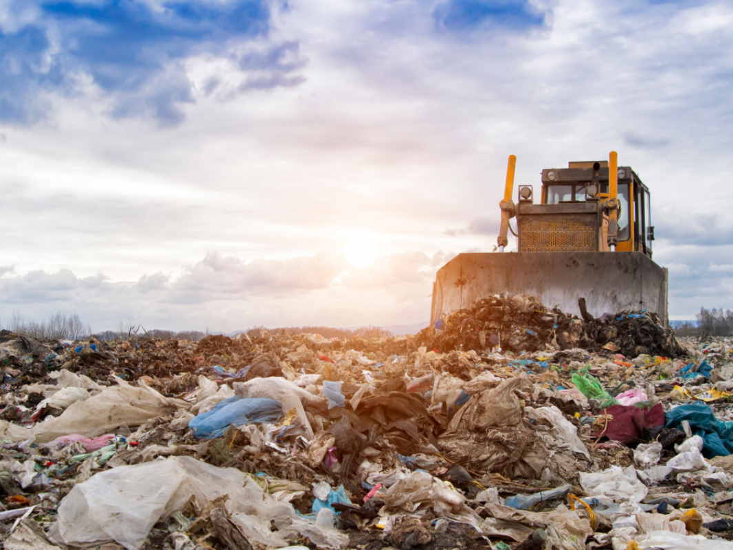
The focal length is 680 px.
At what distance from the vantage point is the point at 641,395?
6204mm

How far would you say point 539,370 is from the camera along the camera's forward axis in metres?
7.98

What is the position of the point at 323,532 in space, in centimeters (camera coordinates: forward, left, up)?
(333, 21, -126)

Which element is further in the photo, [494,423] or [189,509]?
[494,423]

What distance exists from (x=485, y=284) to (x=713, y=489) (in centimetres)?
632

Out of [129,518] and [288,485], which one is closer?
[129,518]

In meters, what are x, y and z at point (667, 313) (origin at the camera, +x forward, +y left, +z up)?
(11.69, -5.24, -0.68)

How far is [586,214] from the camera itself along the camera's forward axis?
36.1ft

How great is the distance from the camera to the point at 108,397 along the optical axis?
510 cm

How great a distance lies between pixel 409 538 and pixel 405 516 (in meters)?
0.33

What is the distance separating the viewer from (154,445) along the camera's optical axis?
4.18 metres

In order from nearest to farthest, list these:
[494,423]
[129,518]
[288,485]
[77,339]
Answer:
[129,518] → [288,485] → [494,423] → [77,339]

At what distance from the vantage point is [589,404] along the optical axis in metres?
6.01

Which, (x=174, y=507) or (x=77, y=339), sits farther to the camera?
(x=77, y=339)

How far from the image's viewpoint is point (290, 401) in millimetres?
4805

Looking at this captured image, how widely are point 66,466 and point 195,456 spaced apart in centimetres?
88

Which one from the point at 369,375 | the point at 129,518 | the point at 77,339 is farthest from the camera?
the point at 77,339

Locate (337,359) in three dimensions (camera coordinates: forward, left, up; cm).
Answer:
(900, 38, -113)

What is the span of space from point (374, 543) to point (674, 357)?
7614mm

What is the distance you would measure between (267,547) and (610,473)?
7.85 ft

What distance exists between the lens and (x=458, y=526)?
3.41 metres

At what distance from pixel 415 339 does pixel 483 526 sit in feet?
25.6

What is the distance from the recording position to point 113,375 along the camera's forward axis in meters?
7.79
